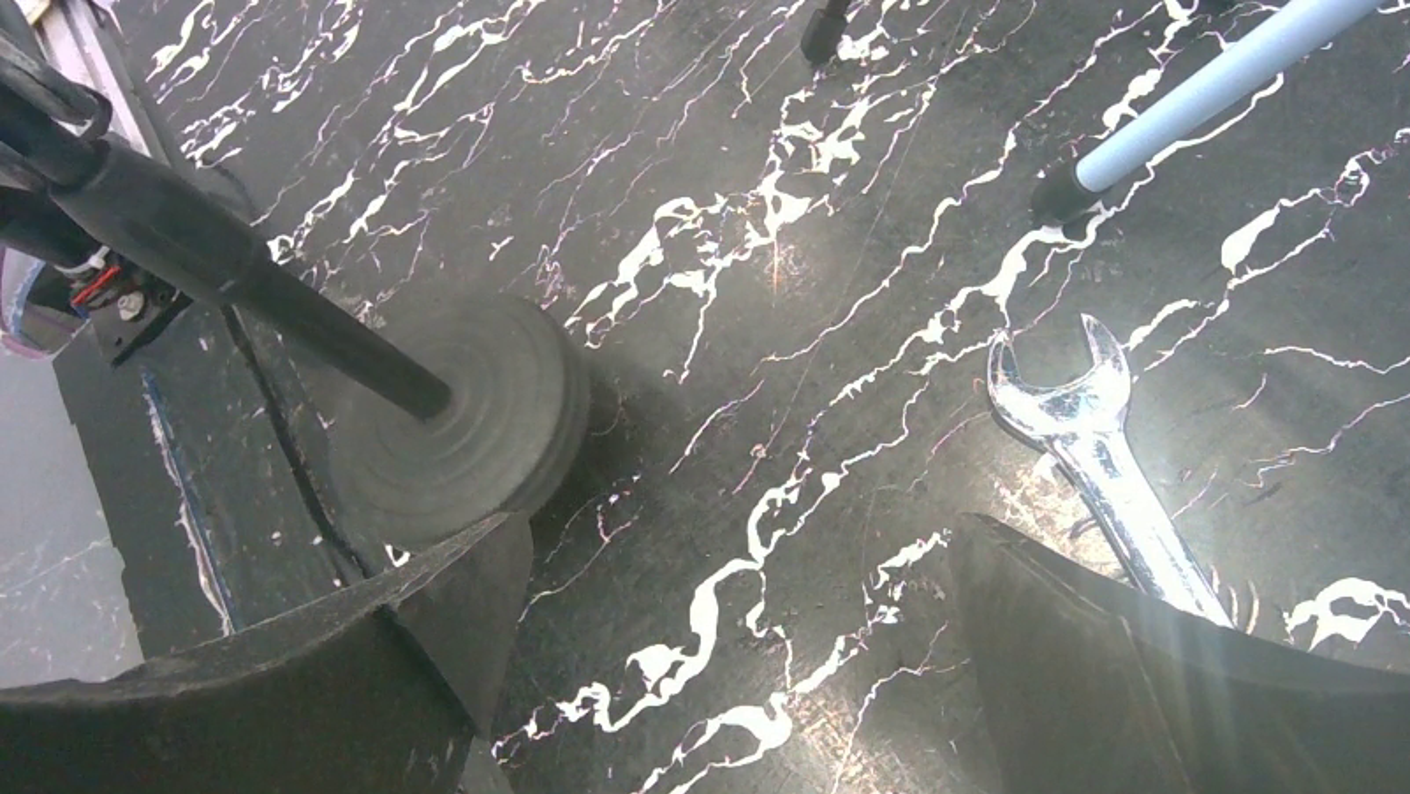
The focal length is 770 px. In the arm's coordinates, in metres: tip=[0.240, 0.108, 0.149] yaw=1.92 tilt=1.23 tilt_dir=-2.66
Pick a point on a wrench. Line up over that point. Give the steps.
Wrench: at (1065, 418)
Going straight down, the gripper lands at: (868, 602)
Error right in the image ≈ 0.074 m
Error up in the image ≈ 0.057 m
Image right, in the arm's axes = (cos(yaw), sin(yaw)) = (cos(1.92), sin(1.92)) = (-0.342, 0.940)
Image up, in the arm's axes = (-sin(yaw), cos(yaw)) = (-0.940, -0.342)
Move = error right * image right + error up * image up = 0.074 * (-0.342, 0.940) + 0.057 * (-0.940, -0.342) = (-0.079, 0.050) m
Goal = tip + move = (0.240, 0.108) + (-0.079, 0.050) = (0.161, 0.158) m
Distance to move = sqrt((-0.079)^2 + 0.050^2) = 0.093 m
Lined up before moving (within 0.02 m)? 0.093 >= 0.02, so no
